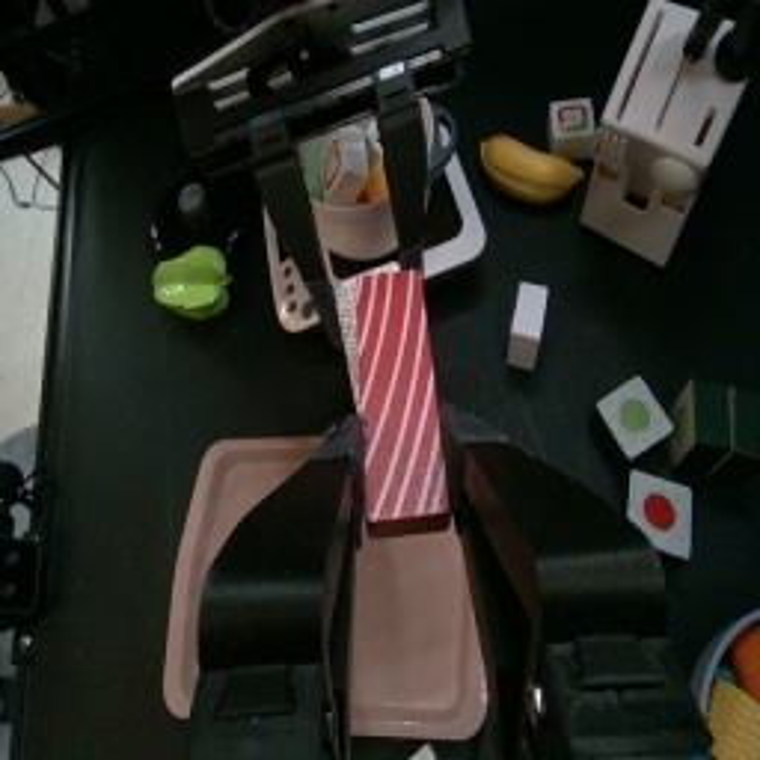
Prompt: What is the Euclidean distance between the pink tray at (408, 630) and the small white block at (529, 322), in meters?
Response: Looks like 0.191 m.

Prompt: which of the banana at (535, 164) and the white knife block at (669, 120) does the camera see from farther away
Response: The banana is farther.

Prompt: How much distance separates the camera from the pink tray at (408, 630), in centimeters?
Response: 30.7 cm.

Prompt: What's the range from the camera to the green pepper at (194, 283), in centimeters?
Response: Somewhere near 44.0 cm.

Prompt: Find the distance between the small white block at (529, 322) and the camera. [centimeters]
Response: Its depth is about 35.7 cm.

